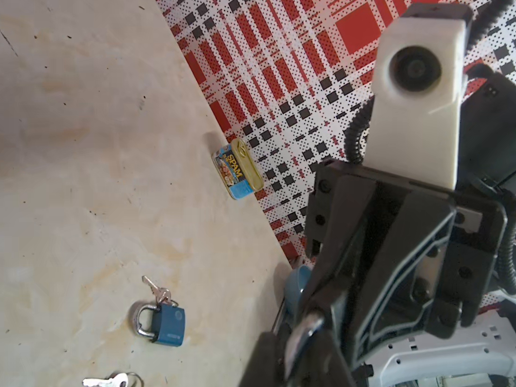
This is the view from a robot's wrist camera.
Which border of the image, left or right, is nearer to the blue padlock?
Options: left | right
left
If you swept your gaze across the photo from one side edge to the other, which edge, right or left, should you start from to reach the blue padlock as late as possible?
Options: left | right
right
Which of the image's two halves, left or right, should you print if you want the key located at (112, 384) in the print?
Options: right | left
left
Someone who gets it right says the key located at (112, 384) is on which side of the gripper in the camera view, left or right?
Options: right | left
left
